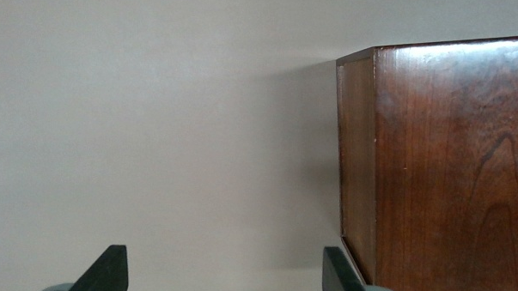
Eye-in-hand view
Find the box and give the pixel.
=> (437,177)
